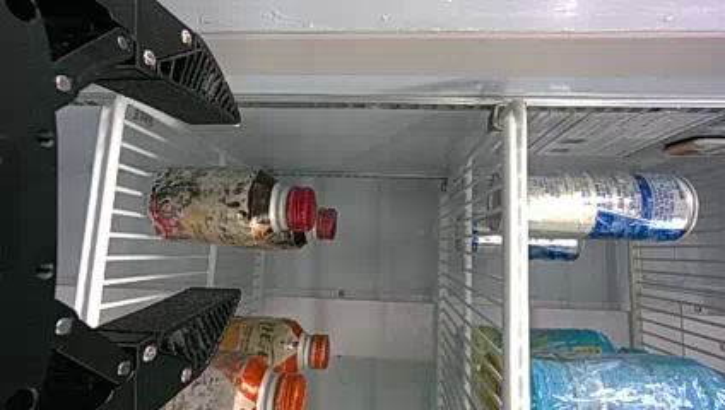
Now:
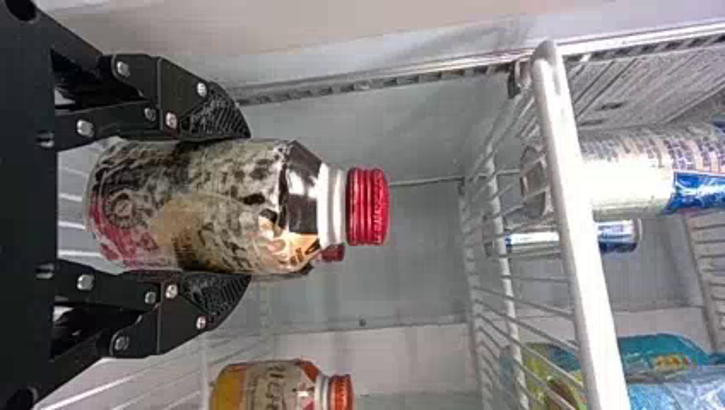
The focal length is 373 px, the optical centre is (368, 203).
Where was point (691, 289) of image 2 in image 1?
[623, 297]
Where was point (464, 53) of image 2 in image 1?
[456, 94]
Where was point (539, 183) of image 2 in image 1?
[499, 204]
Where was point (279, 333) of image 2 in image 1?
[268, 294]
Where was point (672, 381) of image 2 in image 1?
[571, 361]
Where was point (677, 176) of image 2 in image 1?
[599, 213]
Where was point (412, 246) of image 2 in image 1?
[395, 232]
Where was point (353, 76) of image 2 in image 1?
[363, 98]
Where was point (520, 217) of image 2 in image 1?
[486, 224]
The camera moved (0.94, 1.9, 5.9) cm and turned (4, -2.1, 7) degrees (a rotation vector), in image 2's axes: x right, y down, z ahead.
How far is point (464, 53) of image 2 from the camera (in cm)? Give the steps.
Match in image 1: (456, 94)
Lens distortion: small
Corrected for the turn = (456, 94) rotated by (-4, 2.1, -7) degrees = (456, 110)
Disparity in y = 110 - 53 = 57 px
Pixels from centre = 110 - 203 = -93 px
Depth = (focal length * move down - pixels from centre * move ahead) / disparity = (373 * 1.9 - (-93) * 5.9) / 57 = (708.7 - (-548.7)) / 57 = 1257.4 / 57 = 22.1 cm
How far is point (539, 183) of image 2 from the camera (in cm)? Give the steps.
Match in image 1: (499, 204)
Lens distortion: small
Corrected for the turn = (499, 204) rotated by (-4, 2.1, -7) degrees = (515, 213)
Disparity in y = 213 - 183 = 30 px
Pixels from centre = 213 - 203 = 10 px
Depth = (focal length * move down - pixels from centre * move ahead) / disparity = (373 * 1.9 - 10 * 5.9) / 30 = (708.7 - 59) / 30 = 649.7 / 30 = 21.7 cm
